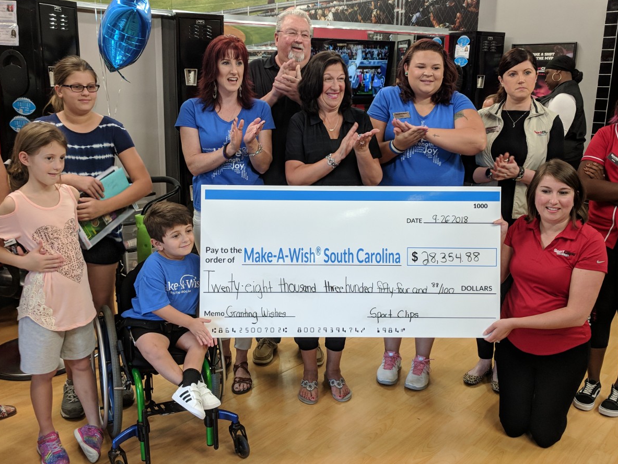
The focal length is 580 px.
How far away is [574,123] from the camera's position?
376cm

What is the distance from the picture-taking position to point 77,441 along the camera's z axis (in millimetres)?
2443

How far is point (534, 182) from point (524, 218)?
20 centimetres

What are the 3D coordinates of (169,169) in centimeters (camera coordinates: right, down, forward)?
(-129, -58, 535)

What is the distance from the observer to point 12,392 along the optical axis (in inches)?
114

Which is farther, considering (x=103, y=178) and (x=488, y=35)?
(x=488, y=35)

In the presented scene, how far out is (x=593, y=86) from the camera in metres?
6.68

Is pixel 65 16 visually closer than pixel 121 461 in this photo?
No

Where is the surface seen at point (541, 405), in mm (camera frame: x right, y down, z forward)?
(1000, 745, 2548)

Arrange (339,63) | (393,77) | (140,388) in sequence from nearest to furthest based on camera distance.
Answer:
(140,388), (339,63), (393,77)

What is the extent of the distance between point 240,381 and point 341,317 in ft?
2.73

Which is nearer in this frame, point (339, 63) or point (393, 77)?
point (339, 63)

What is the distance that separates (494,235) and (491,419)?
3.02ft

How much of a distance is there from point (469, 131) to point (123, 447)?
2.05 meters

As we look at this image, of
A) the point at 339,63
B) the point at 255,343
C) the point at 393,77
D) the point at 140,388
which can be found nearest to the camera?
the point at 140,388

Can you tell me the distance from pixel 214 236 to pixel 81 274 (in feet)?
1.75

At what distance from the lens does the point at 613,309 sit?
2766 mm

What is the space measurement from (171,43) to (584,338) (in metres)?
3.89

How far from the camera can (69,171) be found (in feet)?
7.86

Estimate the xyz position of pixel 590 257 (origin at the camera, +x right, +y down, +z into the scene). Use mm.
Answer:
(1132, 100, 2380)

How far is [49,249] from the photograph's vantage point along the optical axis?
2150mm

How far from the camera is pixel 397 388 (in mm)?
3035

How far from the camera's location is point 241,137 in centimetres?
247
